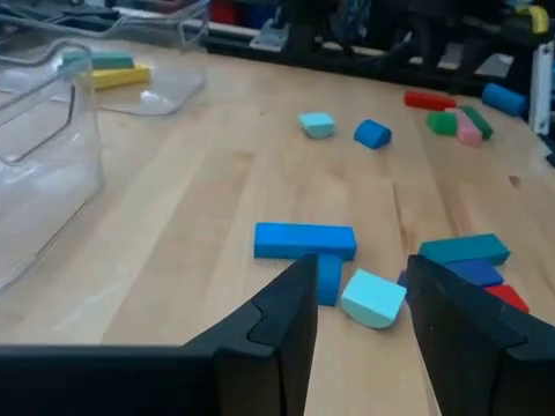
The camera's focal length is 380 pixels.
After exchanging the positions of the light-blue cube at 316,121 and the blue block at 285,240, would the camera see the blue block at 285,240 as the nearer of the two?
no
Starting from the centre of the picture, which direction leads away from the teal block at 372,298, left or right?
left
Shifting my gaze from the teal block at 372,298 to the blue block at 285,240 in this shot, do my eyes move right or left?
left
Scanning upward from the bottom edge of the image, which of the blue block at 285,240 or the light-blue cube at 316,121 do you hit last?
the light-blue cube
